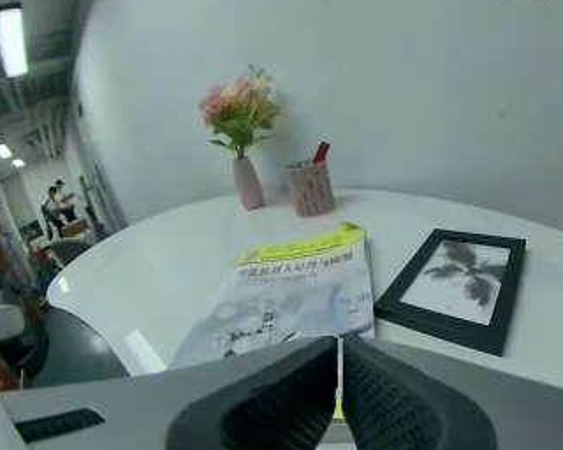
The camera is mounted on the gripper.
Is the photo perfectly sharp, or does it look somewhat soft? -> The photo looks somewhat soft and hazy.
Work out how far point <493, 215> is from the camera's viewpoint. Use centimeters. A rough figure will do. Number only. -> 30
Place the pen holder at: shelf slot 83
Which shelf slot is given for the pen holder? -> The pen holder should go in shelf slot 83.
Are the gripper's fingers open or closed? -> The gripper's fingers are closed, or very nearly so.
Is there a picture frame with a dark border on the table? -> Yes, a picture frame with a dark border is lying on the table.
